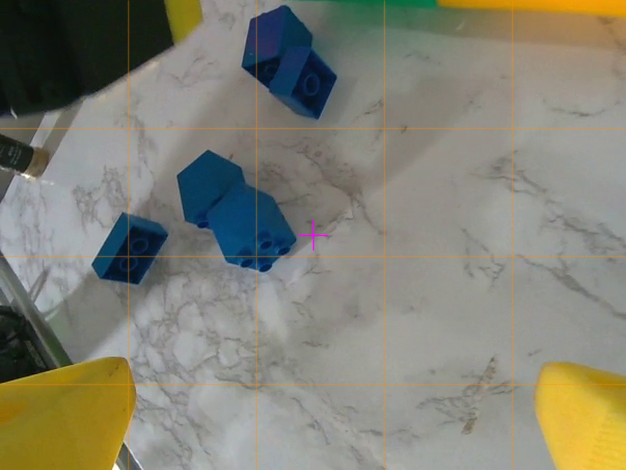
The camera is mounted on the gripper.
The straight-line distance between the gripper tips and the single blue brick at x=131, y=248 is 253 millimeters.
